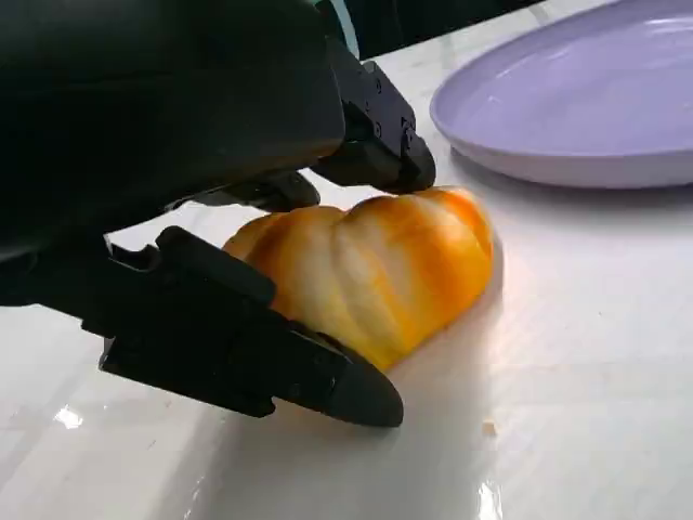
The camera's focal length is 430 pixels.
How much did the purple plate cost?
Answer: The photo can't show what the plate cost.
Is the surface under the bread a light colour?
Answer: Yes, it's whitish.
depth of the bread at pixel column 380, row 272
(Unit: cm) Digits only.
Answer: 12.6
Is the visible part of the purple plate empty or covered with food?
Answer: Empty
